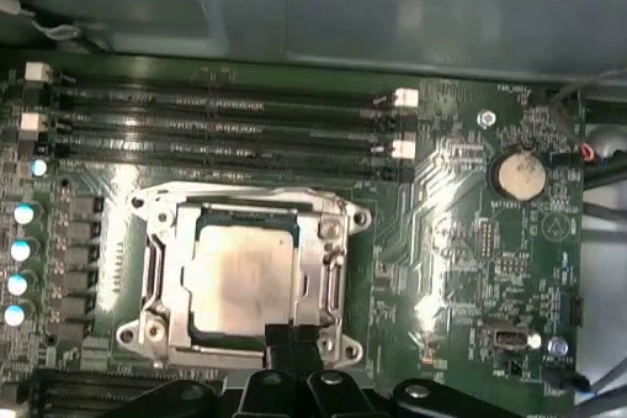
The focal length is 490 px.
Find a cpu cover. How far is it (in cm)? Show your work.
Location: (334, 253)
Edges: (143, 272), (345, 284)
Size in the image = √((345 - 143)² + (284 - 272)²) = 202 px
Real size ≈ 8.3 cm
Depth = focal length × real size / size in the image = 490 × 8.3 / 202 = 20.1 cm
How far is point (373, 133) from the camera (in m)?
0.204
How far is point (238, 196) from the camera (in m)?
0.204
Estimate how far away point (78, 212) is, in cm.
20.0
